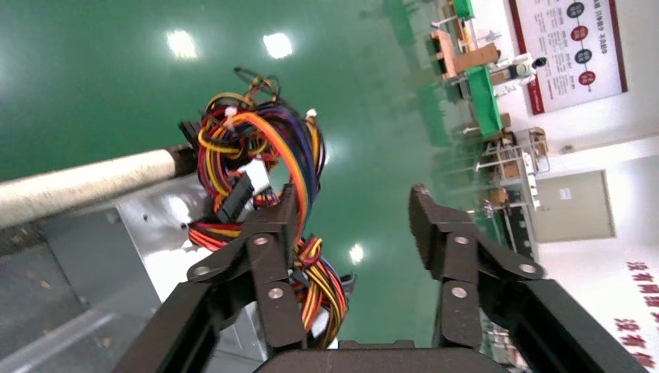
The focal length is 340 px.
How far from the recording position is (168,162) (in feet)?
1.070

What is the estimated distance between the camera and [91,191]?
0.269 meters

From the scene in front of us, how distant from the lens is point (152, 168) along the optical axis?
0.311 meters

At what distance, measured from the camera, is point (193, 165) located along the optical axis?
1.168ft

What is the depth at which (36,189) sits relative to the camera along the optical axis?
24.3 centimetres

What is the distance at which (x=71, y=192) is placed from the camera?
258 mm
